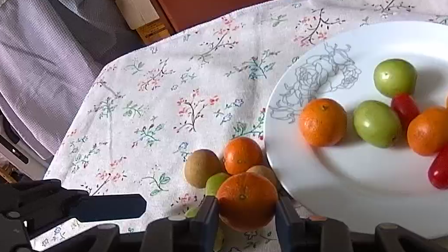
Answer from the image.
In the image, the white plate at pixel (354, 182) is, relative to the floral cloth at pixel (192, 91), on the right.
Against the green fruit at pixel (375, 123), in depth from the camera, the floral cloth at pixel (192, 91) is farther.
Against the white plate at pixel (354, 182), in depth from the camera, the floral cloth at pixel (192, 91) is farther.
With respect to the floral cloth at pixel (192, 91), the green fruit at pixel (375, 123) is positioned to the right in the frame.
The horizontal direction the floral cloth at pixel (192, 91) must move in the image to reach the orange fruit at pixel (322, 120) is right.
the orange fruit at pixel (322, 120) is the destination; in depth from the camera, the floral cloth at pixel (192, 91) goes closer
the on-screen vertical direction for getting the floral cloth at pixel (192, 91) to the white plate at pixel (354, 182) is down
